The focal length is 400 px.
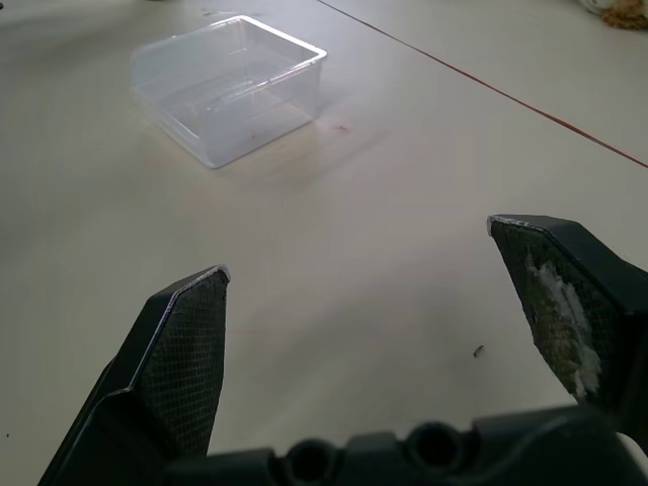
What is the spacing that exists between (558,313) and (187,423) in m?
0.070

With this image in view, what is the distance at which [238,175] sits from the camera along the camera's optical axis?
0.219 meters

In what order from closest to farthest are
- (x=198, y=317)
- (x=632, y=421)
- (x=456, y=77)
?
1. (x=632, y=421)
2. (x=198, y=317)
3. (x=456, y=77)

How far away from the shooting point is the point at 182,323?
7.5 cm

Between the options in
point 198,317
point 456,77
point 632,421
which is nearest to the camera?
point 632,421

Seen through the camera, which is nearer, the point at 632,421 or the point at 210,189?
the point at 632,421

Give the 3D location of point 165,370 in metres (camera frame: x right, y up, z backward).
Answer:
(-0.026, -0.021, -0.067)

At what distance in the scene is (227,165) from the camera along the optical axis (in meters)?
0.224

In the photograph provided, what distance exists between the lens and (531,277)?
81 mm

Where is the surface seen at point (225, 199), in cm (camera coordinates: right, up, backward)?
(-4.9, 2.2, -20.5)

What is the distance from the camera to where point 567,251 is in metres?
0.068

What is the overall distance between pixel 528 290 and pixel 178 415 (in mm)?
73

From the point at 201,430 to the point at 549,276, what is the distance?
0.071m

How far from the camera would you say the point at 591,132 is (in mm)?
235

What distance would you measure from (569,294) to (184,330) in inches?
2.75

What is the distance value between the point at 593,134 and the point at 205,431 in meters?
0.264

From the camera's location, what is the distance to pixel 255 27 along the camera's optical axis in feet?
0.940

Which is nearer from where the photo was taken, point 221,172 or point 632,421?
point 632,421

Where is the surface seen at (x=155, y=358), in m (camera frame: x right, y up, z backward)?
(-0.027, -0.019, -0.065)

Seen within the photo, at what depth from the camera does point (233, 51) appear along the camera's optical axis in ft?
0.972

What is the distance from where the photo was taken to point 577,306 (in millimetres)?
66
